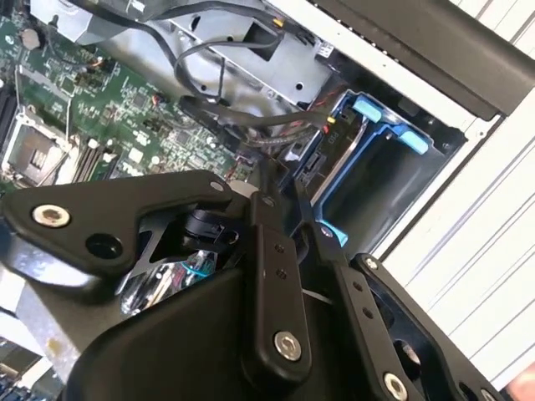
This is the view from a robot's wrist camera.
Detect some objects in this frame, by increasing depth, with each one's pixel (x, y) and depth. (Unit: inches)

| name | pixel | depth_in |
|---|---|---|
| blue drive bracket | [372, 111] | 7.2 |
| green circuit board | [144, 130] | 13.7 |

